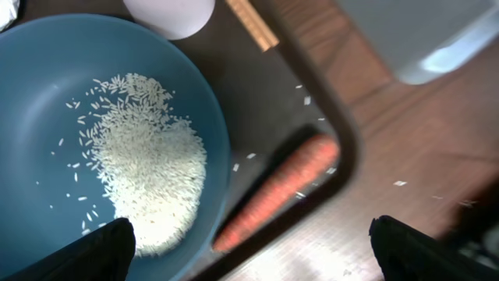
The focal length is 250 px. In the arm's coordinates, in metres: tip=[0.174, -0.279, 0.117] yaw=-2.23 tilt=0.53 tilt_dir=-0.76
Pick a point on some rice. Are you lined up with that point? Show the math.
Rice: pixel (148, 163)
Spot straight below the gripper: (241, 190)
Error right in the image ≈ -0.078 m
Error up in the image ≈ 0.022 m
Image right, in the arm's axes = (cos(yaw), sin(yaw)) = (cos(-2.23), sin(-2.23)) = (-0.612, -0.790)
Image up, in the arm's axes = (-sin(yaw), cos(yaw)) = (0.790, -0.612)
Move = error right × image right + error up × image up = -0.078 × (-0.612, -0.790) + 0.022 × (0.790, -0.612) = (0.065, 0.048) m
Goal = tip + move = (0.174, -0.279) + (0.065, 0.048) = (0.239, -0.231) m
Length of the move = √(0.065² + 0.048²) = 0.081 m
Lined up (within 0.02 m)? 0.081 ≥ 0.02, so no
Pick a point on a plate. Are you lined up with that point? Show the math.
Plate: pixel (47, 93)
Spot straight below the gripper: (241, 190)
Error right in the image ≈ -0.158 m
Error up in the image ≈ 0.077 m
Image right, in the arm's axes = (cos(yaw), sin(yaw)) = (cos(-2.23), sin(-2.23)) = (-0.612, -0.790)
Image up, in the arm's axes = (-sin(yaw), cos(yaw)) = (0.790, -0.612)
Move = error right × image right + error up × image up = -0.158 × (-0.612, -0.790) + 0.077 × (0.790, -0.612) = (0.158, 0.078) m
Goal = tip + move = (0.174, -0.279) + (0.158, 0.078) = (0.332, -0.201) m
Length of the move = √(0.158² + 0.078²) = 0.176 m
Lined up (within 0.02 m)? 0.176 ≥ 0.02, so no
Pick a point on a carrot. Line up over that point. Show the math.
Carrot: pixel (277, 191)
Spot straight below the gripper: (241, 190)
Error right in the image ≈ 0.027 m
Error up in the image ≈ 0.002 m
Image right, in the arm's axes = (cos(yaw), sin(yaw)) = (cos(-2.23), sin(-2.23)) = (-0.612, -0.790)
Image up, in the arm's axes = (-sin(yaw), cos(yaw)) = (0.790, -0.612)
Move = error right × image right + error up × image up = 0.027 × (-0.612, -0.790) + 0.002 × (0.790, -0.612) = (-0.015, -0.023) m
Goal = tip + move = (0.174, -0.279) + (-0.015, -0.023) = (0.159, -0.302) m
Length of the move = √((-0.015)² + (-0.023)²) = 0.027 m
Lined up before moving (within 0.02 m)? 0.027 ≥ 0.02, so no
